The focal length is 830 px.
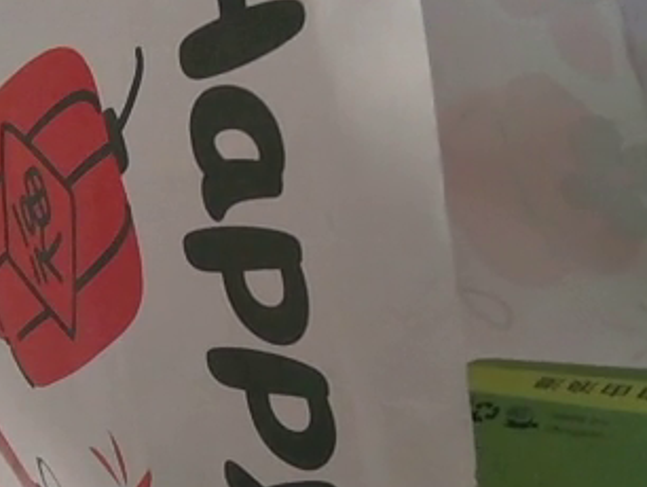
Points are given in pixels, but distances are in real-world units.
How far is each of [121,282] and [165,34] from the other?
3.3 centimetres

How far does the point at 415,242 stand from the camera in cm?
7.3

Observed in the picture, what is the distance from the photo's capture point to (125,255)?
9.9 centimetres

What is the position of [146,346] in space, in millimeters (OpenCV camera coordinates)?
(-22, 13, 101)

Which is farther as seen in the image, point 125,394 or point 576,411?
point 576,411

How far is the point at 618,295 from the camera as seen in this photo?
0.225 metres

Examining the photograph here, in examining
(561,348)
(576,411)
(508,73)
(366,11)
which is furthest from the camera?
(561,348)

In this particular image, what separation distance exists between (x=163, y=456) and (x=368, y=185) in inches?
2.11

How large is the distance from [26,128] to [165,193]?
0.031m

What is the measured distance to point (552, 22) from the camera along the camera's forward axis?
20.1cm

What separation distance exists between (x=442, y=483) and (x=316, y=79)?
3.8 centimetres

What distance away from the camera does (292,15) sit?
0.073m

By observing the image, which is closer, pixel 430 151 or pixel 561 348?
pixel 430 151

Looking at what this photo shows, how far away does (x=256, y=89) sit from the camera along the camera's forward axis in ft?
0.254

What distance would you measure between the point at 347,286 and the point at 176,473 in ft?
0.147

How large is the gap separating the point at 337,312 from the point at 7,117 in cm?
6.0

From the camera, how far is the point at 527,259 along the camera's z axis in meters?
0.235

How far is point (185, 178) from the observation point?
87mm

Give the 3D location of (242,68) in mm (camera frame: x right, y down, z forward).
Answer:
(-8, -16, 78)

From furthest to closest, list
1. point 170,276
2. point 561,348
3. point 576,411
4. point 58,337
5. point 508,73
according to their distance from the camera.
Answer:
point 561,348
point 508,73
point 576,411
point 58,337
point 170,276

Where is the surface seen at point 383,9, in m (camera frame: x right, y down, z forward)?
(0.005, -0.019, 0.070)

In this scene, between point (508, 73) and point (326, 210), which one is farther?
point (508, 73)

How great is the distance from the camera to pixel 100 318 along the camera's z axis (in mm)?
108
